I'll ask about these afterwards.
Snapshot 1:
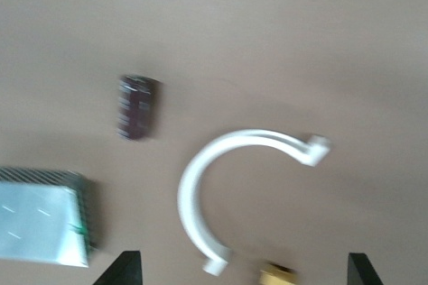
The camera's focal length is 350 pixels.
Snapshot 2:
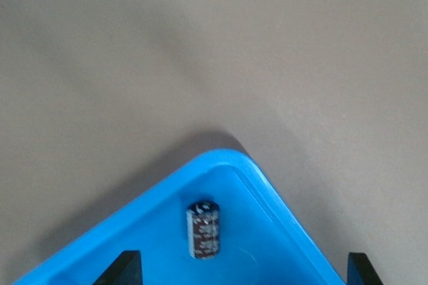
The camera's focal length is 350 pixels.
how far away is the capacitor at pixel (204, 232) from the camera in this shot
About 12.3 inches.
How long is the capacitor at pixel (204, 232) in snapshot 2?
About 2.1 inches.
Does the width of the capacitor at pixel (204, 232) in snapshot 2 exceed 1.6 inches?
No.
